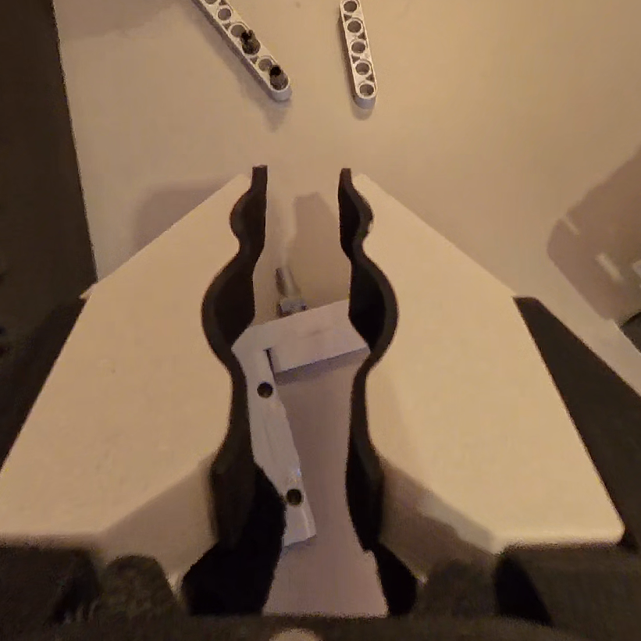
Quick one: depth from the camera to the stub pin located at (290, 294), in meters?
0.201 m.
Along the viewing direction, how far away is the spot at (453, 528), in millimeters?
69 mm.
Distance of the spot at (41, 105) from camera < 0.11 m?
No.
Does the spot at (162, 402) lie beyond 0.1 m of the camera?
No.
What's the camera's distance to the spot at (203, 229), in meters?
0.107 m.
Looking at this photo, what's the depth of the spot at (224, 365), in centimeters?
8.4 cm.
